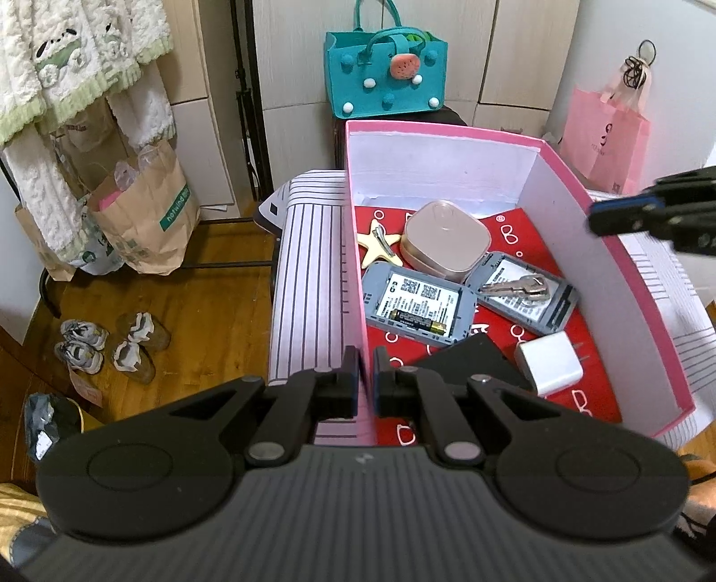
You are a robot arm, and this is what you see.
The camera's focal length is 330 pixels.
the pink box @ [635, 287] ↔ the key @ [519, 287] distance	10.6 centimeters.
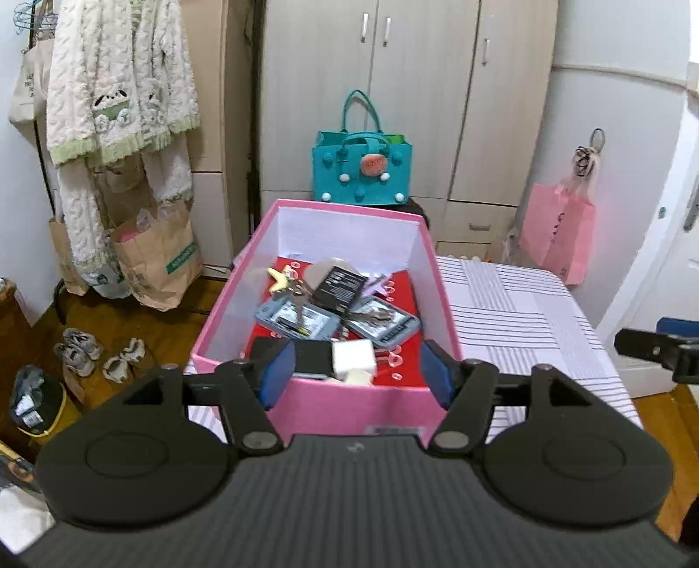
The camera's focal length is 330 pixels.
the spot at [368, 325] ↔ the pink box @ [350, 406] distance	16.2 centimeters.
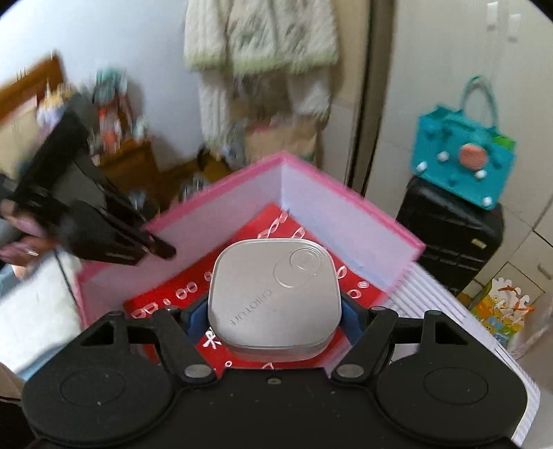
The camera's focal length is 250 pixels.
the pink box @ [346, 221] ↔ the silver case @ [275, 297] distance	20.6 centimeters.
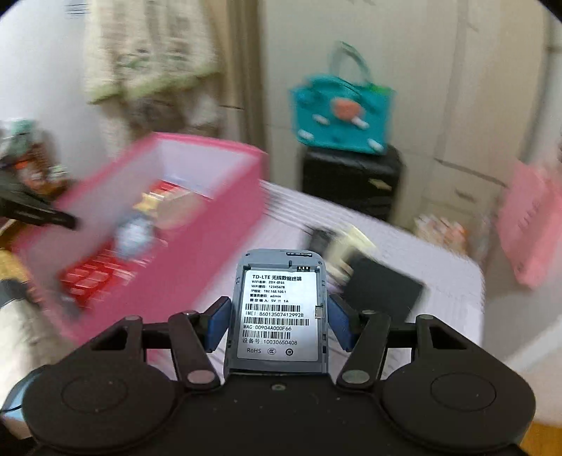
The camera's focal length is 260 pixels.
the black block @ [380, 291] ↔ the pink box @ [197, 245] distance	19.3 centimeters.
